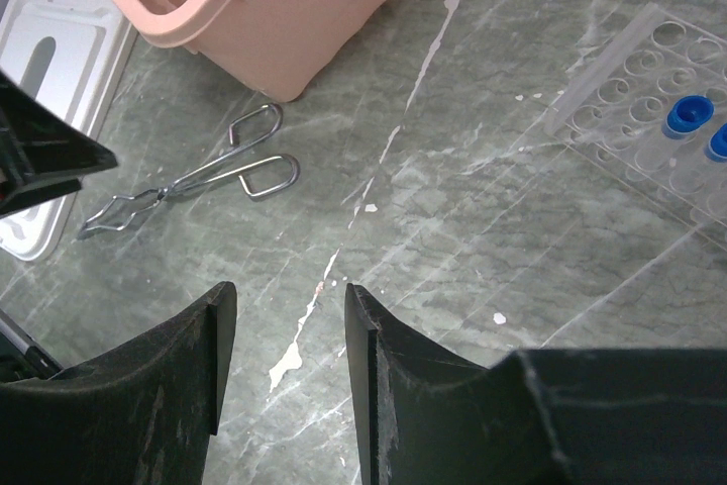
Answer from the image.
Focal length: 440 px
Input: How far is the pink bin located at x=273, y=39 displaced sideways from the gripper fingers (centimeters)?
Output: Left 1.6 cm
Input: How far should I advance the hand so its fingertips are level with the pink bin (centimeters)?
Output: About 18.9 cm
